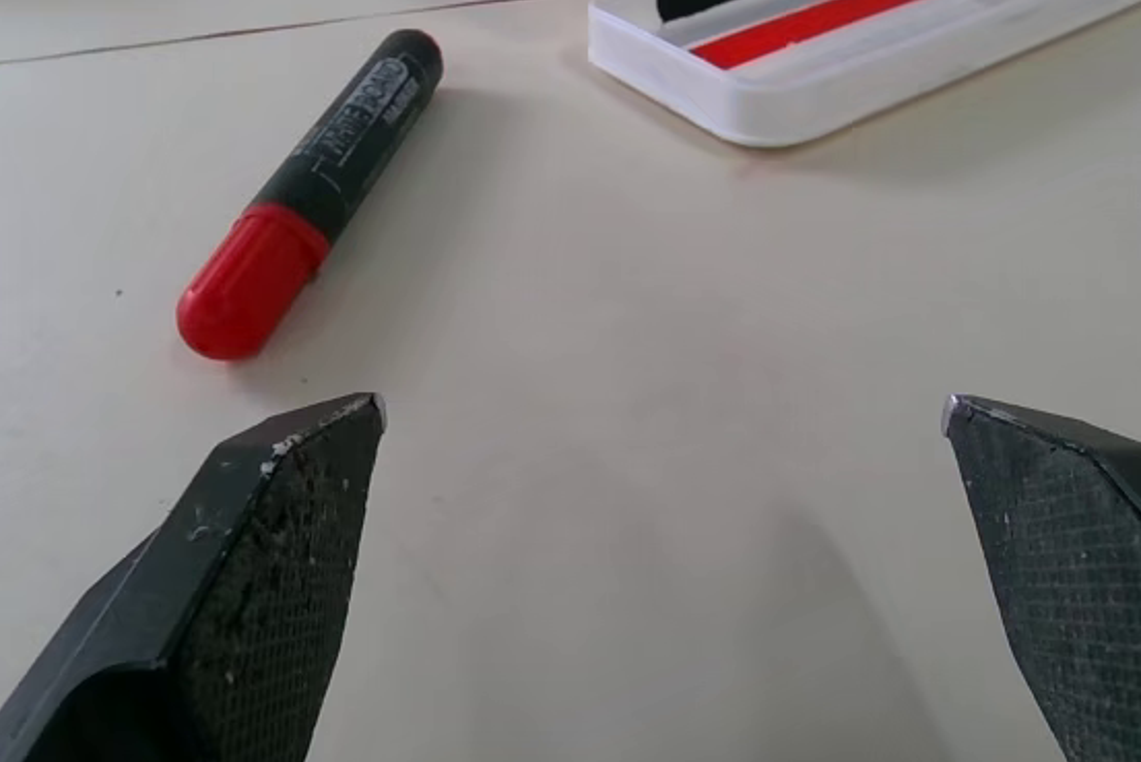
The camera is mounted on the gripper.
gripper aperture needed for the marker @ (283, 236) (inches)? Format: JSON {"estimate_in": 0.7}
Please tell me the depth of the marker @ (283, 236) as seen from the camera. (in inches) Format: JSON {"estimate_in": 6.8}
